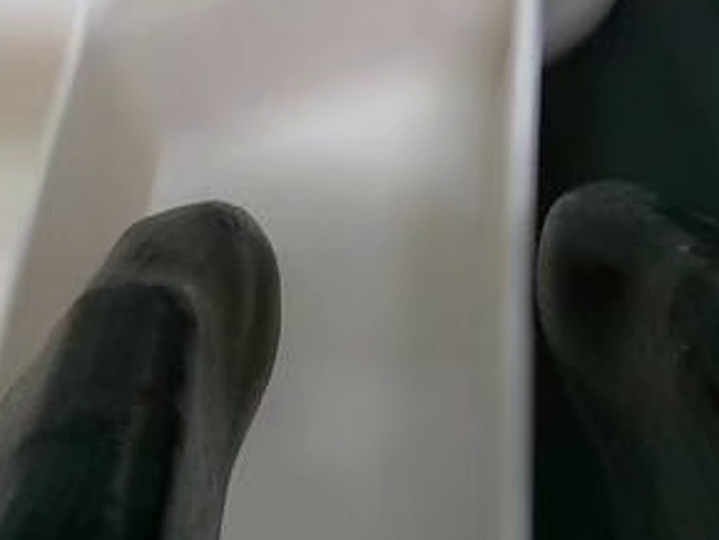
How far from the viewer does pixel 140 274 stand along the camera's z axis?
3.05 inches

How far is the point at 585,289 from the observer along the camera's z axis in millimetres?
88

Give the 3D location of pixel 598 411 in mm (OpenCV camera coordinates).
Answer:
(20, 12, 85)

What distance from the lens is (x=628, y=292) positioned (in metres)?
0.083

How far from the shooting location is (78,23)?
0.493ft

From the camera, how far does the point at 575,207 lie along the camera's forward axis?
9.6cm

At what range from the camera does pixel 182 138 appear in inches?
5.93

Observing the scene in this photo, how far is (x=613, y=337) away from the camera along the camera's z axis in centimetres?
8.3

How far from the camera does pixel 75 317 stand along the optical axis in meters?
0.073

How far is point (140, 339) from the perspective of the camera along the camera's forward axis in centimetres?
6.9

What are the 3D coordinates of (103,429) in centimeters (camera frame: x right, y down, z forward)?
(-1.6, 1.0, 6.2)

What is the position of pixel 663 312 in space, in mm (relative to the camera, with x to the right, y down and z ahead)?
(23, 3, 77)
